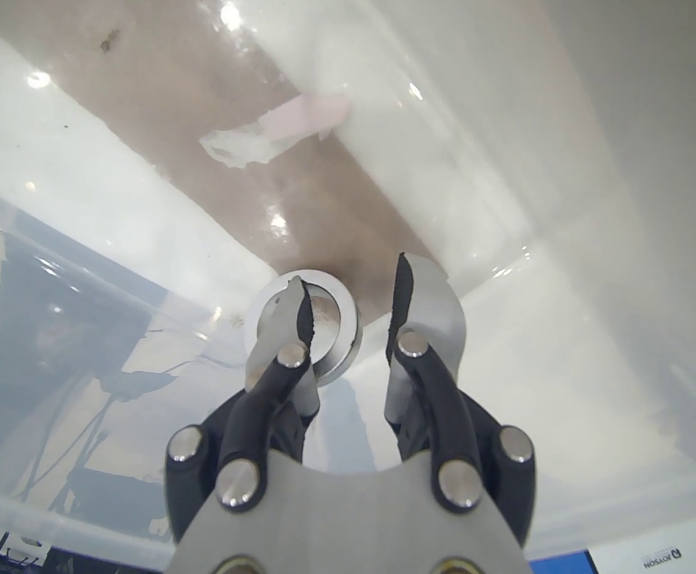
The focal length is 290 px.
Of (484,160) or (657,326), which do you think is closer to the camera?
(484,160)

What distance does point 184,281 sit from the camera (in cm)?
13.6

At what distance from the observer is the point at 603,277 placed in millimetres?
132

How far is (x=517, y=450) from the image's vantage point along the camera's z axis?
0.07 m

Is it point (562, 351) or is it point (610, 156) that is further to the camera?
point (562, 351)

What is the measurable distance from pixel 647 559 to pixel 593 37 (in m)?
3.99

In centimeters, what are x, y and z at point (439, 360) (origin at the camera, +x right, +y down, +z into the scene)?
(2.7, 2.1, 8.3)

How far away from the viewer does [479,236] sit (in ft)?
0.39

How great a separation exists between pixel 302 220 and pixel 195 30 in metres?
0.06

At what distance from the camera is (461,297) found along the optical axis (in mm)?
141

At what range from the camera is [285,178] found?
0.344ft

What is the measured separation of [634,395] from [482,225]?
210 mm

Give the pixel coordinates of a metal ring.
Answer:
(345,328)

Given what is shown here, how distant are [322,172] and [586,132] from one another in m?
0.09

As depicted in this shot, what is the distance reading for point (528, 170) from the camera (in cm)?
10.2

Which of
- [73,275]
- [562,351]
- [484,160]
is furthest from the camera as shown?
[562,351]

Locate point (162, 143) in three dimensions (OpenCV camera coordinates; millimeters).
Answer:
(-63, -49, 97)

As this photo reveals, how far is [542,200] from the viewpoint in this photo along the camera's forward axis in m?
0.11
